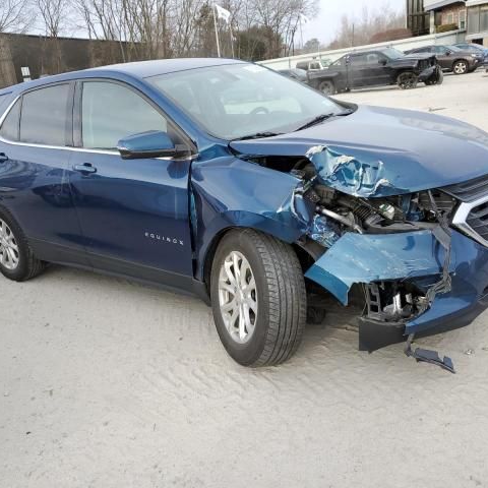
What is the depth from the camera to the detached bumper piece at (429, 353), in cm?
271.9
